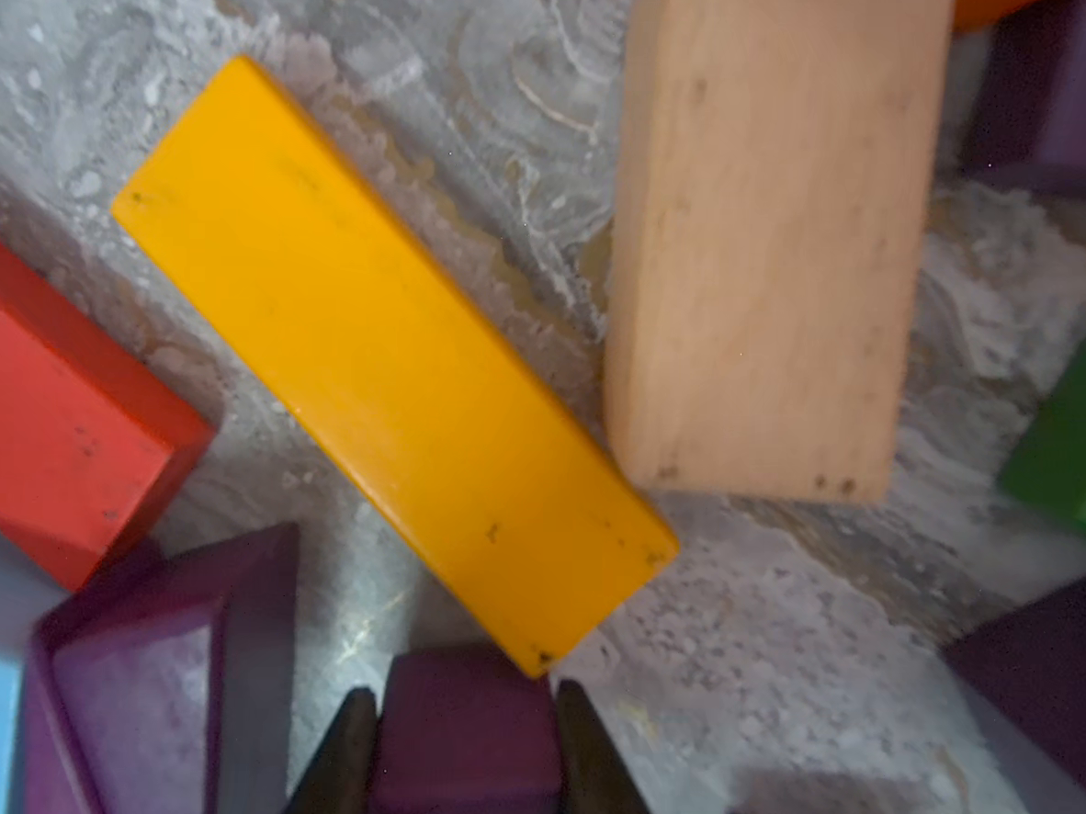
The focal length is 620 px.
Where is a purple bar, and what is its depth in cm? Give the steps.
Position in the image: (464, 797)
Opposite edges: (372, 786), (559, 786)
Apparent size = 559 - 372 = 187 px
True size ≈ 2.3 cm
Depth = focal length · true size / apparent size = 620 · 2.3 / 187 = 7.6 cm
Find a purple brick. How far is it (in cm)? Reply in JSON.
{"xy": [164, 659], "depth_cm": 8.2}
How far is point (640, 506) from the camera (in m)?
0.087
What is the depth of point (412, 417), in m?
0.089
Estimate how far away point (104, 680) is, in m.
0.083
